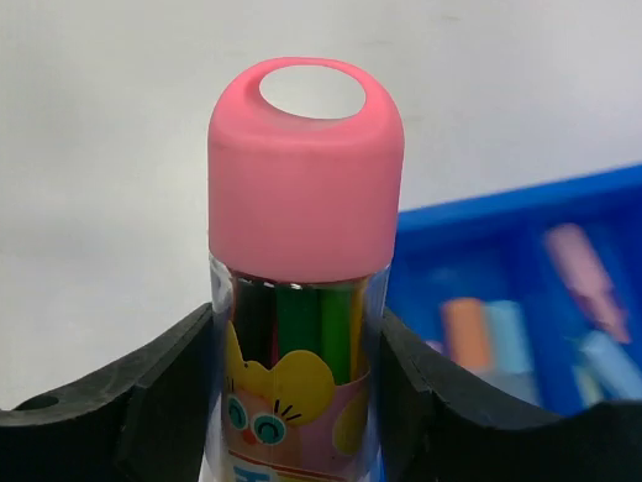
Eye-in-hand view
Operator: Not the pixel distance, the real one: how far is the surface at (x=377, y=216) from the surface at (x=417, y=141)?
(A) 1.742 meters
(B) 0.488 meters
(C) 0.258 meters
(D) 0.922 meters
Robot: C
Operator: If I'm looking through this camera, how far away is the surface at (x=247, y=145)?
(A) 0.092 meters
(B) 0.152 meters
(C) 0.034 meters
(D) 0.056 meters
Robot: A
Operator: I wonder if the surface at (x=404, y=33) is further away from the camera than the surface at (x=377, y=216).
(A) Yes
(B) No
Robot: A
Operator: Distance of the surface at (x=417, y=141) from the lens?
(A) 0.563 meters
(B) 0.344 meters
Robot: B
